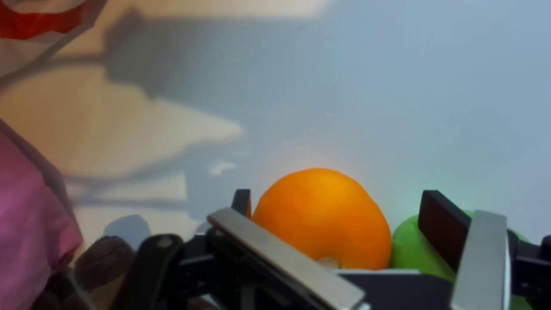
Can you tell how far the spot at column 194, row 159 is from the camera?
Answer:
196 mm
does the camera sit more than 70 mm from the orange located at column 322, row 215
Answer:
yes
What's the distance between the apple located at column 413, row 247 and the orange located at column 322, row 215?
Answer:
54 mm
In the actual world, the spot at column 141, row 104 is how far from the spot at column 449, row 260?
Answer:
179 mm
What's the depth to the spot at column 388, row 209?
Answer:
206 mm
What's the range from the camera to the apple located at column 413, row 247?
Answer:
173 mm
Depth order question: does the spot at column 449, row 260 come after the spot at column 133, row 14 going away from the camera?
Answer:
no
How far from the camera would you say the spot at column 141, row 104 is?
Answer:
187 mm
